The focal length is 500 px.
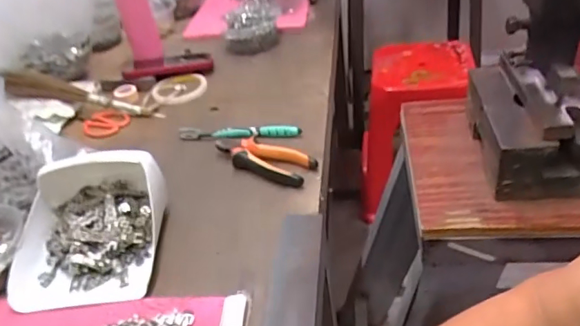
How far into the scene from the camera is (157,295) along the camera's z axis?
503 mm

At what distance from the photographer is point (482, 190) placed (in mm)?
626

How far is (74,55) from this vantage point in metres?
0.941

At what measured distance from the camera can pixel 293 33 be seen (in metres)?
1.048

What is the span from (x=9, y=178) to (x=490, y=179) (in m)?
0.596

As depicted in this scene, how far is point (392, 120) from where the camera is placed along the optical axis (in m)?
1.442

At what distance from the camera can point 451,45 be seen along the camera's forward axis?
1468mm

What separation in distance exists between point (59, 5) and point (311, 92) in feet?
1.655

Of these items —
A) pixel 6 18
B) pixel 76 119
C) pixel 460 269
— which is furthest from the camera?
pixel 6 18

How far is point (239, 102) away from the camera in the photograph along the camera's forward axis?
32.71 inches

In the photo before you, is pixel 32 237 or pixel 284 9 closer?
pixel 32 237

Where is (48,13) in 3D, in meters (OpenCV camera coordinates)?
(-0.451, -0.279, 0.927)

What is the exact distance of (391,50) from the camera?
1445mm

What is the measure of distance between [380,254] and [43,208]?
66.0 cm

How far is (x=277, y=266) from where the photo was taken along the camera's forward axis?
1.714ft

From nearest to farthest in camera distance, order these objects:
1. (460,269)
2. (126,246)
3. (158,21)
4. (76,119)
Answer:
(126,246) → (460,269) → (76,119) → (158,21)

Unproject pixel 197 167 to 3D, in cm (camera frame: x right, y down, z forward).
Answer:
(-13.0, 0.6, 69.6)

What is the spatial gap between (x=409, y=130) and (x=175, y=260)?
1.307ft

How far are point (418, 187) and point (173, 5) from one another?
0.834 m

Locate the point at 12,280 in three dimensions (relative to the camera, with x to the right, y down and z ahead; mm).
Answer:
(-290, 122, 519)

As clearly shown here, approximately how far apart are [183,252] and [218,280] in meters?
0.061

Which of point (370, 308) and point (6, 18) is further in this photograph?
point (370, 308)

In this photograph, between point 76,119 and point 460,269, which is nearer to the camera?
point 460,269
